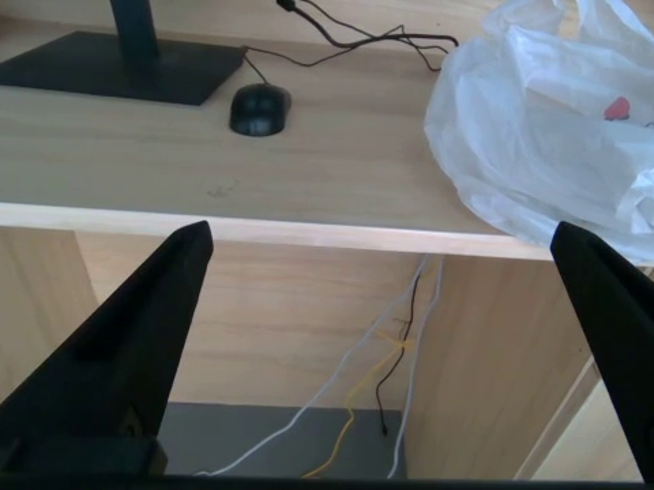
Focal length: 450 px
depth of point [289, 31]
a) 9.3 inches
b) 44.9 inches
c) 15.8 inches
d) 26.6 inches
d
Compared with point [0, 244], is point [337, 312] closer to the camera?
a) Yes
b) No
b
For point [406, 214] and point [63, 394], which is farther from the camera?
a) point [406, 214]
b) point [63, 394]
a
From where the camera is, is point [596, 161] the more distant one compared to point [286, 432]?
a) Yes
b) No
b
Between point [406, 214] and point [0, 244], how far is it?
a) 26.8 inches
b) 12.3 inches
a
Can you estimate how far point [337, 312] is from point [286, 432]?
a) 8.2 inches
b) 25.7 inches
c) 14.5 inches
c
